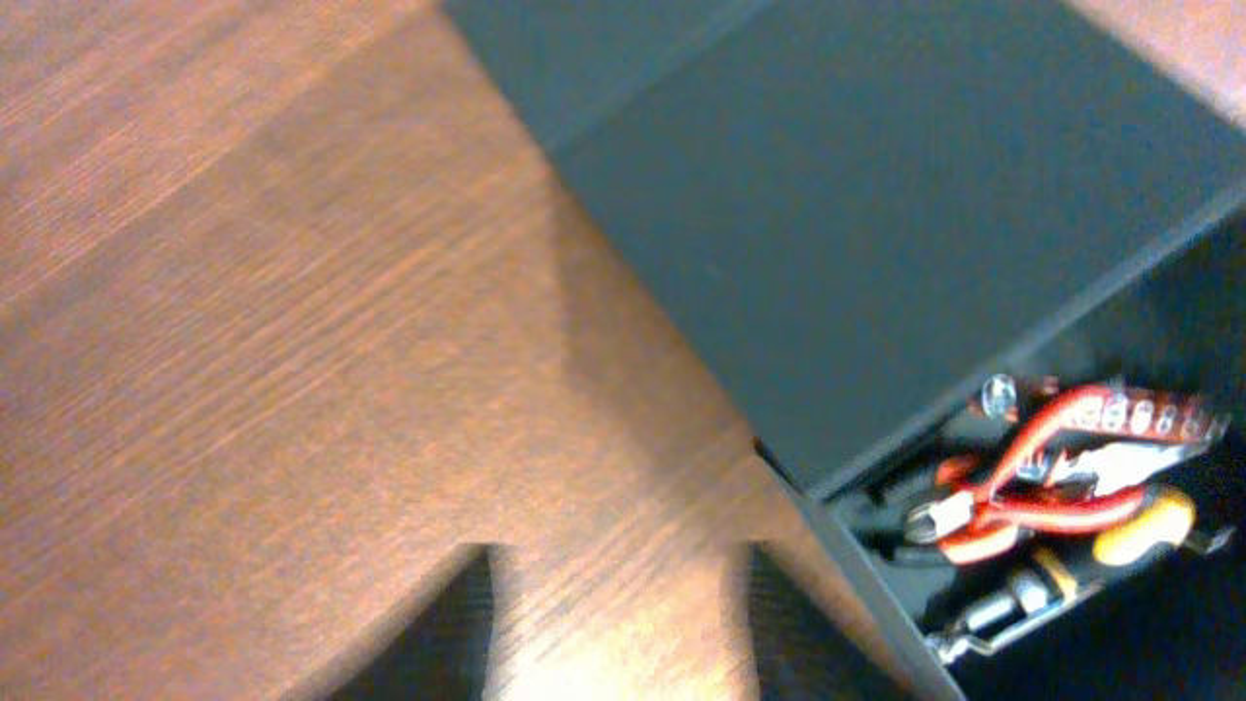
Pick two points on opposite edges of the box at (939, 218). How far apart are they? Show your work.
Actual size ~ 19.4 cm
Edge pixels: (717, 375), (1153, 68)
Size in pixels = sqrt((1153 - 717)**2 + (375 - 68)**2) = 533 px
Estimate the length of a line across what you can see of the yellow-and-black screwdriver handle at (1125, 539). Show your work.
Actual size ~ 6.9 cm
Edge pixels: (1052, 581), (1191, 503)
Size in pixels = sqrt((1191 - 1052)**2 + (581 - 503)**2) = 159 px
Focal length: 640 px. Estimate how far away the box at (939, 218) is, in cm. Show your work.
Distance = focal length * actual size / size in pixels = 640 * 19.4 / 533 = 23.3 cm
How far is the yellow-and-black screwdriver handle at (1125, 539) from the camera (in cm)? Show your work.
Distance = focal length * actual size / size in pixels = 640 * 6.9 / 159 = 27.8 cm
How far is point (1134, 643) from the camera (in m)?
0.290
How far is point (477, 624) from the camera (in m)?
0.086
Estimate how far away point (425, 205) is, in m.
0.279
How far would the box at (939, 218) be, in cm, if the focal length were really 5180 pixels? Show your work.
Distance = focal length * actual size / size in pixels = 5180 * 19.4 / 533 = 188.5 cm
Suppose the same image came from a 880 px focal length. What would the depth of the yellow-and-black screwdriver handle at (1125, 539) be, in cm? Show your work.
Distance = focal length * actual size / size in pixels = 880 * 6.9 / 159 = 38.2 cm
